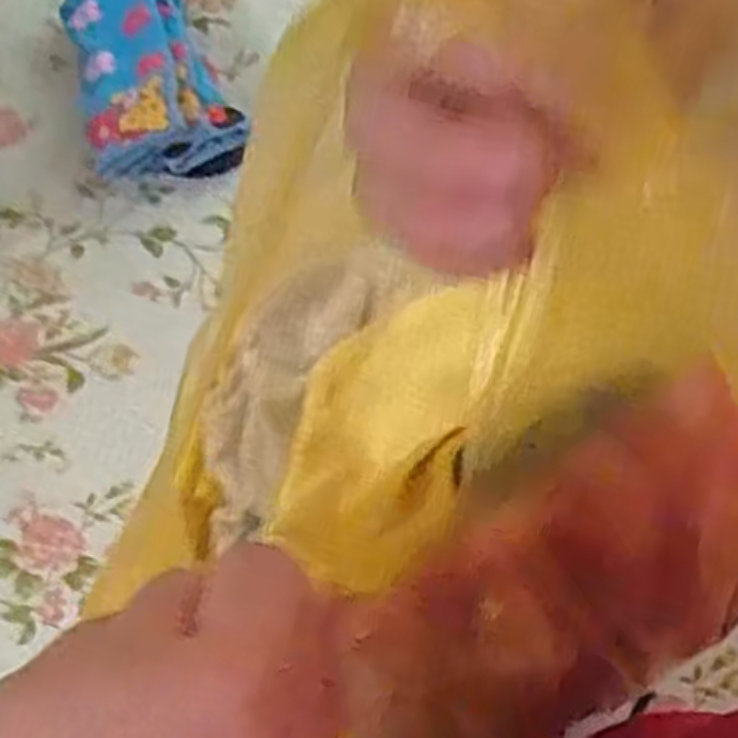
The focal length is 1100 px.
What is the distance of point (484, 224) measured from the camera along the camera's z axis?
0.240m

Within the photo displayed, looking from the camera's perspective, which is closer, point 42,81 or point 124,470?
point 124,470

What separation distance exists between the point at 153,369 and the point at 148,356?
10 mm

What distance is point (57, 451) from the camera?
2.010 feet

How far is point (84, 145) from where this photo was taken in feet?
2.389

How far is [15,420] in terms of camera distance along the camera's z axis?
0.620 meters

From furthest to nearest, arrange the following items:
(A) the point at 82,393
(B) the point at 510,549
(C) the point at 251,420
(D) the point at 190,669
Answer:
(A) the point at 82,393 → (C) the point at 251,420 → (B) the point at 510,549 → (D) the point at 190,669

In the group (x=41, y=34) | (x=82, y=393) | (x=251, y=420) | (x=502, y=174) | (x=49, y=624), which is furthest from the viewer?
(x=41, y=34)

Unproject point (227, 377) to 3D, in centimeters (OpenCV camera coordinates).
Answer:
(-4.9, 0.3, 37.8)

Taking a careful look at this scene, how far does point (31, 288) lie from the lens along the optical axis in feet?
2.200

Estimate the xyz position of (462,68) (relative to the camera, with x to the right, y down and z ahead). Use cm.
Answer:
(1.9, -6.2, 23.7)

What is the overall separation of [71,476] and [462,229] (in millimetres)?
415

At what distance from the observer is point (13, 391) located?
0.630 m

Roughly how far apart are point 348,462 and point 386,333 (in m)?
0.045

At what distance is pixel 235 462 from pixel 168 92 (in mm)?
404

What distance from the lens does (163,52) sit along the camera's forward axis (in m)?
0.719

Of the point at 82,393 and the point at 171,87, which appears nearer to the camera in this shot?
the point at 82,393

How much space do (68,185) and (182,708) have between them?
567mm

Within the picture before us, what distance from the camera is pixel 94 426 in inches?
24.48

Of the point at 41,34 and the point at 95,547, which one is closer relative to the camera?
the point at 95,547

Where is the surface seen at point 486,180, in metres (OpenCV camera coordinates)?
(0.024, -0.038, 0.235)

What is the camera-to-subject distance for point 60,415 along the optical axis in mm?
625

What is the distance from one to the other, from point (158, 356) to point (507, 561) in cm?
38.8
